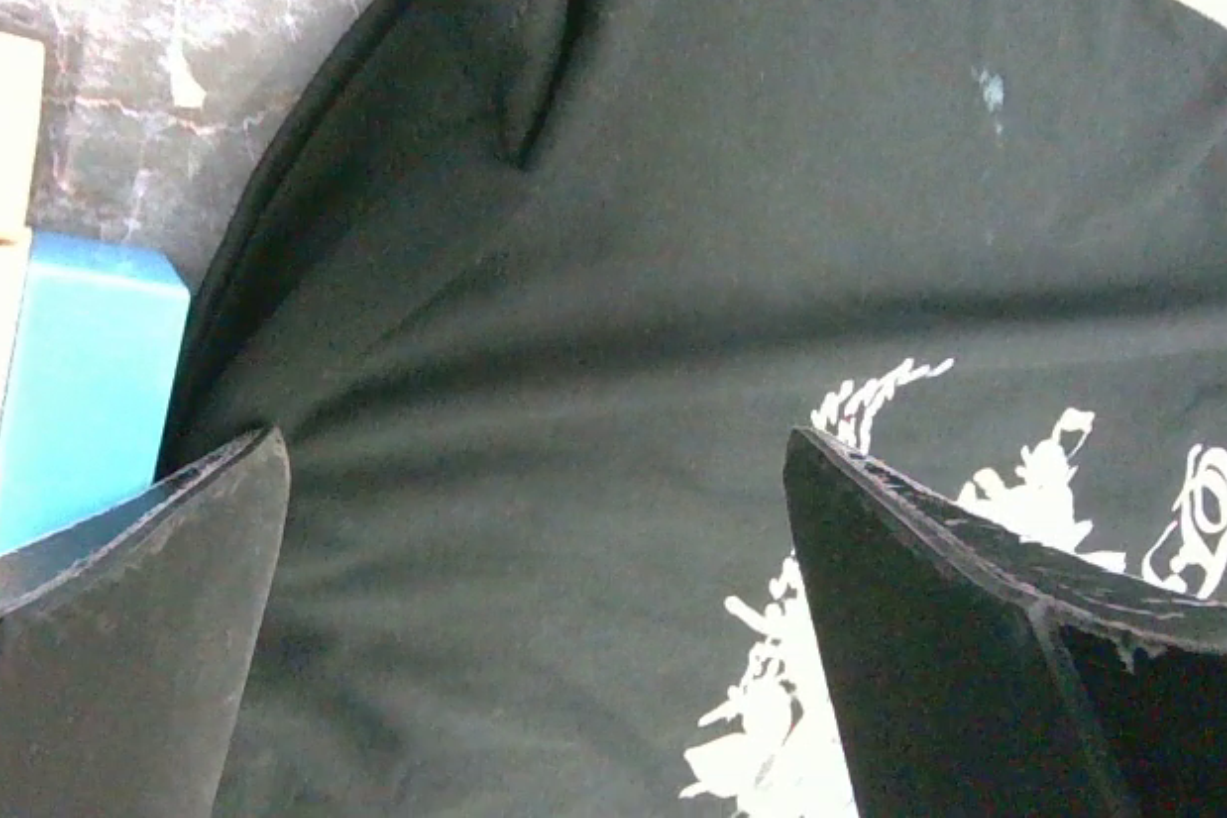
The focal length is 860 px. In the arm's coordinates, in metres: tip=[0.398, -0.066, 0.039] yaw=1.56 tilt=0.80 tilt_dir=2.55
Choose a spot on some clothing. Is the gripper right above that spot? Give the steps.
Clothing: pixel (793, 149)
Where the gripper would land: (473, 412)
Offset right in the picture ~ 0.081 m
Offset up in the picture ~ 0.050 m
Picture right, in the arm's axes = (cos(yaw), sin(yaw)) = (cos(1.56), sin(1.56)) = (0.011, 1.000)
Picture up, in the arm's axes = (-sin(yaw), cos(yaw)) = (-1.000, 0.011)
Move = offset right * picture right + offset up * picture up = 0.081 * (0.011, 1.000) + 0.050 * (-1.000, 0.011) = (-0.049, 0.082) m
New position = tip + move = (0.398, -0.066) + (-0.049, 0.082) = (0.349, 0.016) m
Distance to move = sqrt((-0.049)**2 + 0.082**2) = 0.096 m
Lined up (within 0.02 m)? 0.096 >= 0.02, so no
